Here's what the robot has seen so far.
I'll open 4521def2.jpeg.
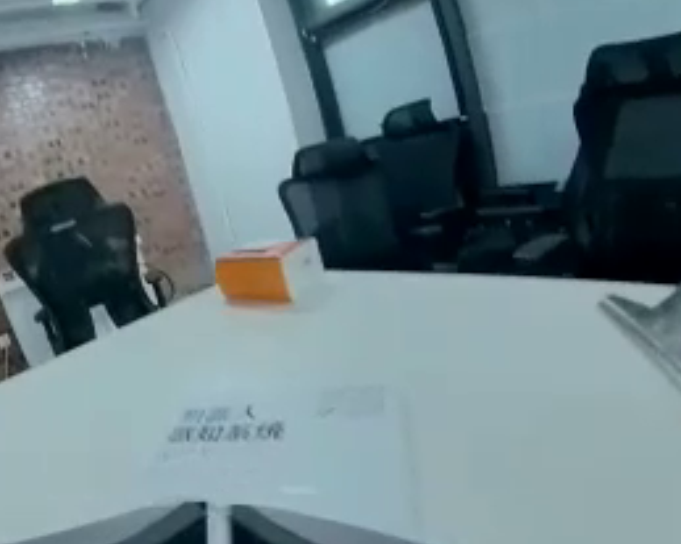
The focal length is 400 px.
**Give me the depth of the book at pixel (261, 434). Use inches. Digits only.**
10

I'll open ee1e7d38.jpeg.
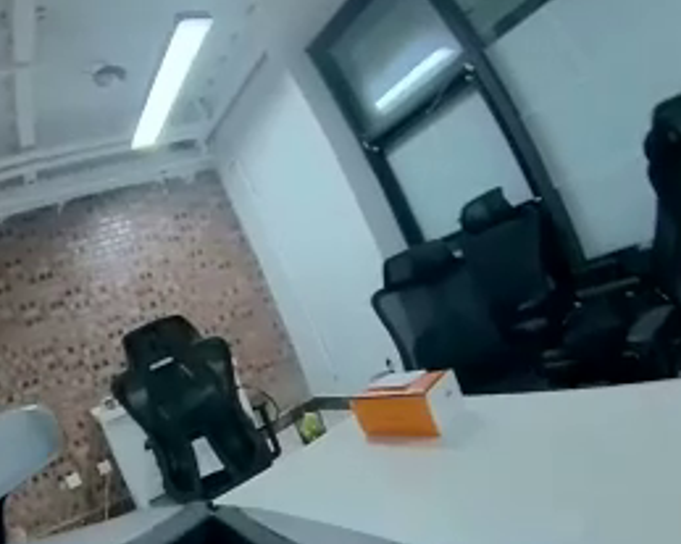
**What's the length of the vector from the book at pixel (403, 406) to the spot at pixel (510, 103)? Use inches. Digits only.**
78

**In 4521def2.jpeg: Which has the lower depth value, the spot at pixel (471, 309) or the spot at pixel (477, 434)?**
spot at pixel (477, 434)

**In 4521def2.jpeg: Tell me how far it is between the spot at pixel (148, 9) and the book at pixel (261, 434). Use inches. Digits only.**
142

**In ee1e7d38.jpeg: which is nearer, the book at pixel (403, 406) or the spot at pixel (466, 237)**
book at pixel (403, 406)

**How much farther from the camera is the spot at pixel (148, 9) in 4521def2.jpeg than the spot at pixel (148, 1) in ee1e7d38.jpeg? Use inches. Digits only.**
33

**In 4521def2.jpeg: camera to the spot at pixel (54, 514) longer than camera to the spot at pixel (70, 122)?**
nope

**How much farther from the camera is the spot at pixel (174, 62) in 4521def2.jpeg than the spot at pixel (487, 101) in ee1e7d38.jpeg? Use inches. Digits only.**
26

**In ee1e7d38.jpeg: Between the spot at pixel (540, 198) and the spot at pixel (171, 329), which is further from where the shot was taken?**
spot at pixel (540, 198)

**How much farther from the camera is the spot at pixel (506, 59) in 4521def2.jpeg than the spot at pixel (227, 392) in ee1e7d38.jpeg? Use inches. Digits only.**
13

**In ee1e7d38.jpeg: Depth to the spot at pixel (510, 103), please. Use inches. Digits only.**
81

